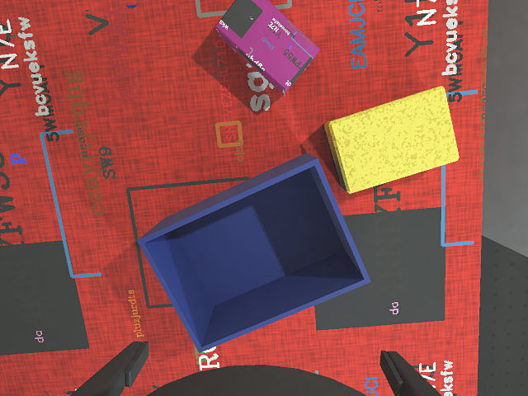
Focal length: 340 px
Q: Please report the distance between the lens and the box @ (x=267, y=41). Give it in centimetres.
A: Approximately 23.6 centimetres.
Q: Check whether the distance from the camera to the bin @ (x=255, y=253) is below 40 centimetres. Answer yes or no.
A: Yes.
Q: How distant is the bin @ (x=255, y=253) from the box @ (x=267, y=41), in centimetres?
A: Approximately 16.9 centimetres.
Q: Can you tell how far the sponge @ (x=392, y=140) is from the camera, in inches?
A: Approximately 9.8 inches.
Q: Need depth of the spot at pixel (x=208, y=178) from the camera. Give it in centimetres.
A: Approximately 28.6 centimetres.
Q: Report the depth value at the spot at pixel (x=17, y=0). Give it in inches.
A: Approximately 10.3 inches.
